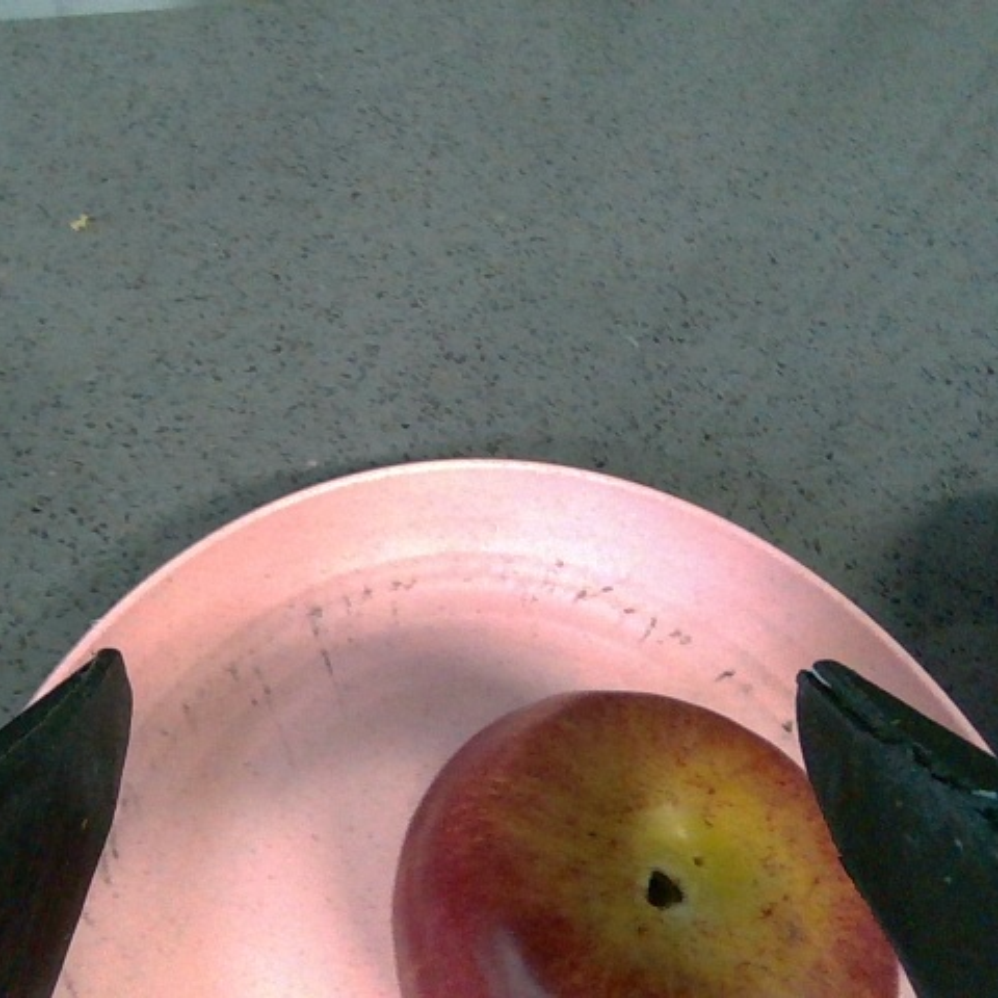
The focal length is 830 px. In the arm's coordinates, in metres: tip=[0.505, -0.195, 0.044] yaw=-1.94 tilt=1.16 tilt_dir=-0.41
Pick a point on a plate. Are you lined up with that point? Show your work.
Plate: at (327, 645)
Where the gripper would land if lowered straight down: (360, 871)
Gap right in the image ≈ -0.010 m
Gap up in the image ≈ 0.050 m
Image right, in the arm's axes = (cos(yaw), sin(yaw)) = (cos(-1.94), sin(-1.94)) = (-0.361, -0.933)
Image up, in the arm's axes = (-sin(yaw), cos(yaw)) = (0.933, -0.361)
Move = gap right * image right + gap up * image up = -0.010 * (-0.361, -0.933) + 0.050 * (0.933, -0.361) = (0.050, -0.009) m
Target = tip + move = (0.505, -0.195) + (0.050, -0.009) = (0.555, -0.204) m
Distance to move = sqrt(0.050^2 + (-0.009)^2) = 0.051 m
Lined up (within 0.02 m)? 0.051 >= 0.02, so no
